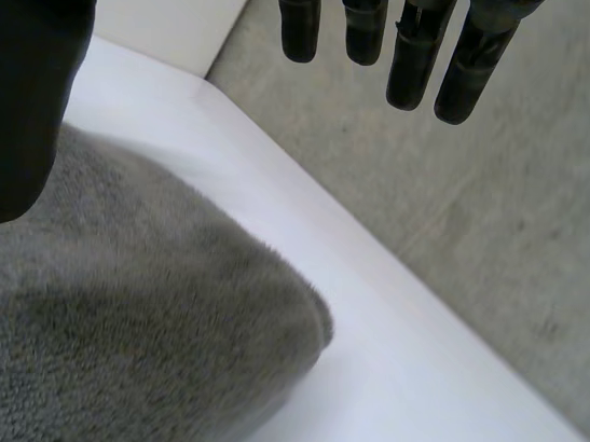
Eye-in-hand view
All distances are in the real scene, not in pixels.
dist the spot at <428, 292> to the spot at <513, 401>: 17.3 cm
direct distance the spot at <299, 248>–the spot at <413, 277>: 22.7 cm
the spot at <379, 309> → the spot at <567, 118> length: 34.5 cm
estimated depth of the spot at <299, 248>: 49.6 cm
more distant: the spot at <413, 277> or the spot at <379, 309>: The spot at <413, 277>
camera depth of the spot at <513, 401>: 49.9 cm
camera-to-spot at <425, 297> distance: 60.2 cm
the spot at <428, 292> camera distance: 62.2 cm
